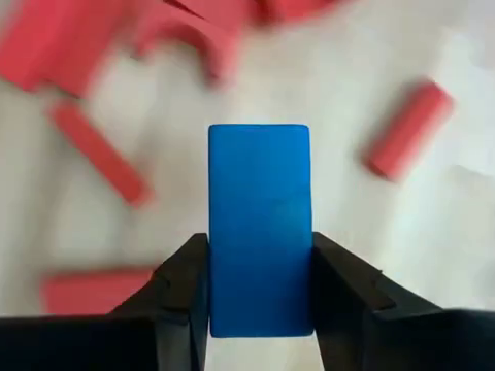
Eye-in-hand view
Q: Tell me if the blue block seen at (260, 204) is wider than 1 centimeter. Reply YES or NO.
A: YES
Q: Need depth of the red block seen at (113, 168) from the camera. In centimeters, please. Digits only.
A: 19.5
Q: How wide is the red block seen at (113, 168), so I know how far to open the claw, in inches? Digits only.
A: 0.6
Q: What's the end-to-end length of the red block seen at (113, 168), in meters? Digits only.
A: 0.073
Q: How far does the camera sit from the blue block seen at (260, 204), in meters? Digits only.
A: 0.090
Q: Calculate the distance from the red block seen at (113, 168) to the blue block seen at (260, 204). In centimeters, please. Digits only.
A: 13.0
